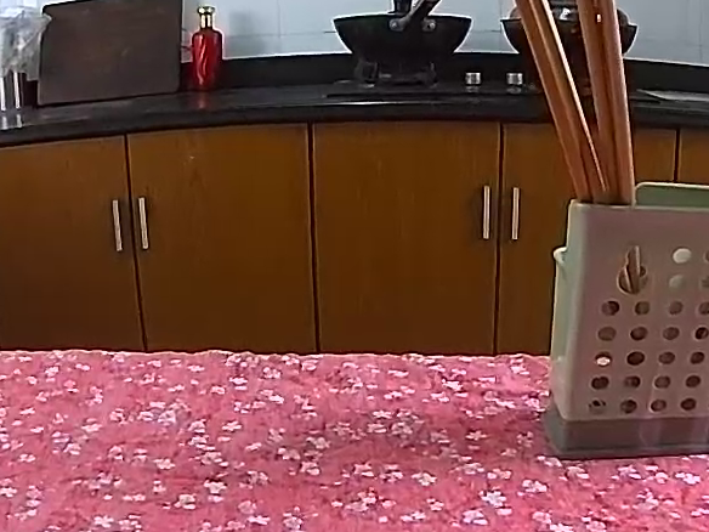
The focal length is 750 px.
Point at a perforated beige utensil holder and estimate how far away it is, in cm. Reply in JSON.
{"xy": [675, 289], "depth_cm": 37.2}
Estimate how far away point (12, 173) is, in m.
1.39
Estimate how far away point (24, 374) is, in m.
0.49
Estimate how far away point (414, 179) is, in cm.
146.3
